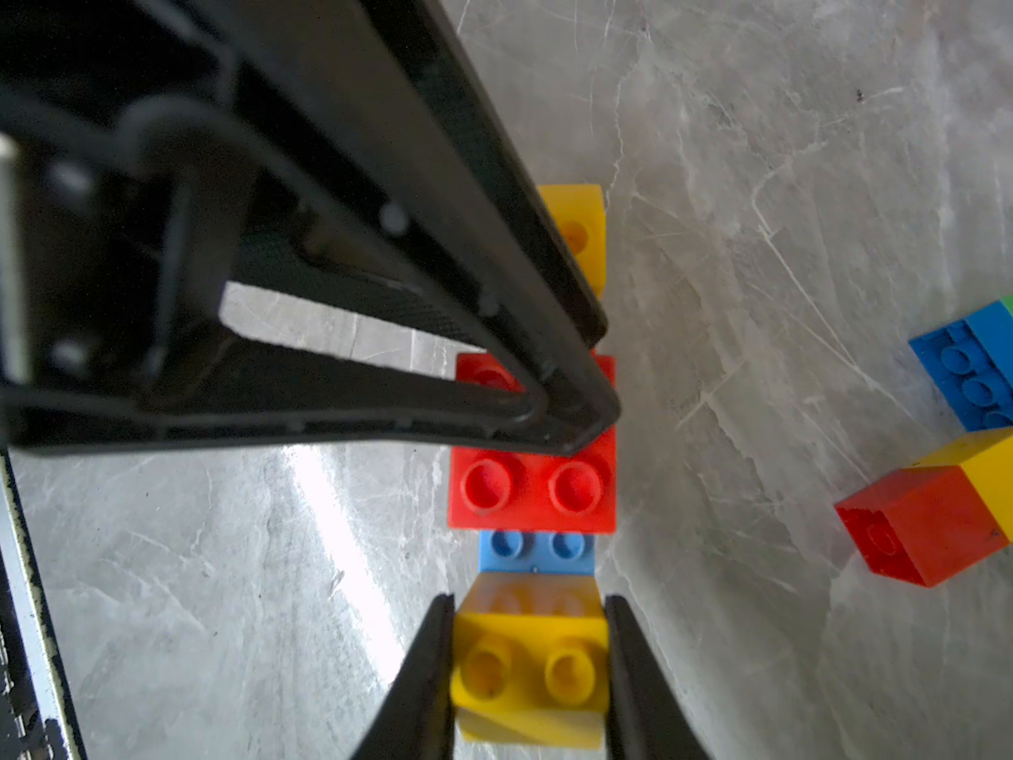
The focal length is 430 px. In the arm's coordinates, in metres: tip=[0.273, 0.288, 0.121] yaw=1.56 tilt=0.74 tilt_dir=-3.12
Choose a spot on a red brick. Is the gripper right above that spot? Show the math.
Red brick: at (531, 490)
Going straight down, the gripper lands at: (534, 622)
Gap right in the picture ≈ 0.000 m
Gap up in the picture ≈ 0.025 m
Picture right, in the arm's axes = (cos(yaw), sin(yaw)) = (cos(1.56), sin(1.56)) = (0.011, 1.000)
Picture up, in the arm's axes = (-sin(yaw), cos(yaw)) = (-1.000, 0.011)
Move = gap right × picture right + gap up × picture up = 0.000 × (0.011, 1.000) + 0.025 × (-1.000, 0.011) = (-0.025, 0.000) m
Target = tip + move = (0.273, 0.288) + (-0.025, 0.000) = (0.248, 0.288) m
Distance to move = √((-0.025)² + 0.000²) = 0.025 m
Lined up (within 0.02 m)? 0.025 ≥ 0.02, so no
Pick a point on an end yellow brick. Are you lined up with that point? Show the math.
End yellow brick: at (527, 664)
Going straight down, the gripper lands at: (534, 622)
Gap right in the picture ≈ 0.000 m
Gap up in the picture ≈ -0.003 m
Picture right, in the arm's axes = (cos(yaw), sin(yaw)) = (cos(1.56), sin(1.56)) = (0.011, 1.000)
Picture up, in the arm's axes = (-sin(yaw), cos(yaw)) = (-1.000, 0.011)
Move = gap right × picture right + gap up × picture up = 0.000 × (0.011, 1.000) + (-0.003) × (-1.000, 0.011) = (0.003, 0.000) m
Target = tip + move = (0.273, 0.288) + (0.003, 0.000) = (0.276, 0.288) m
Distance to move = √(0.003² + 0.000²) = 0.003 m
Lined up (within 0.02 m)? 0.003 < 0.02, so yes
